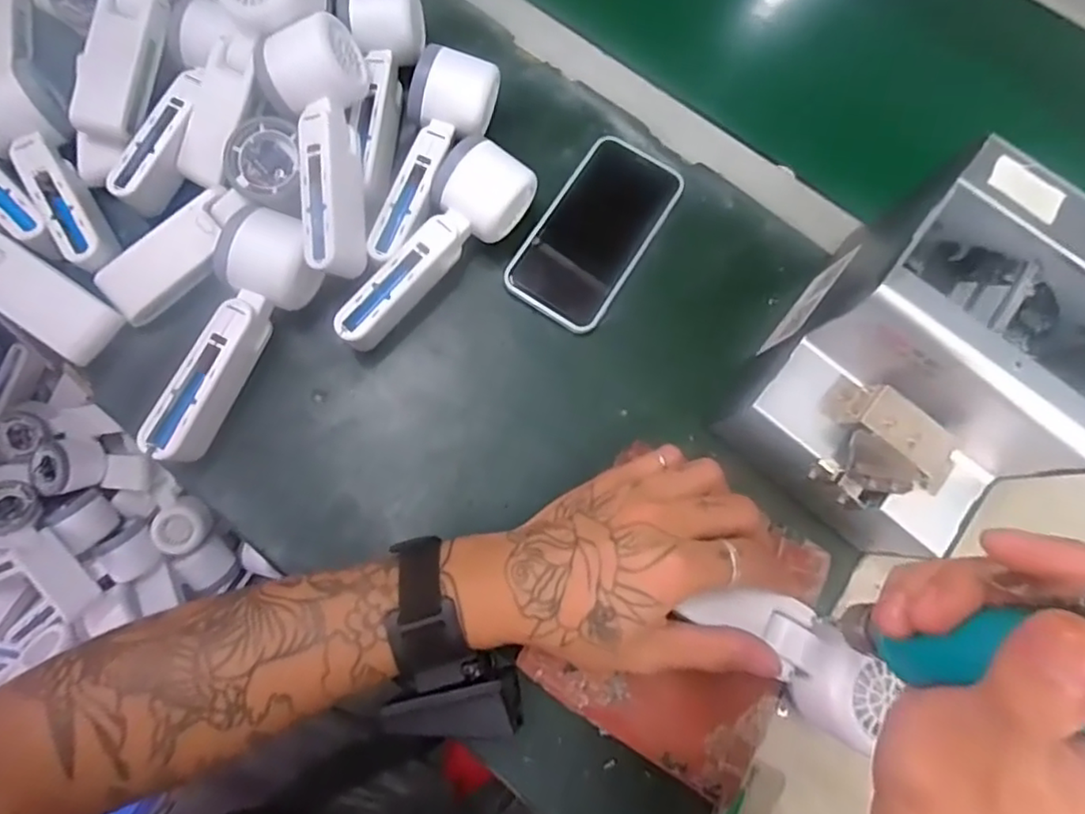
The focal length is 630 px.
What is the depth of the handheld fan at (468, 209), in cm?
42.3
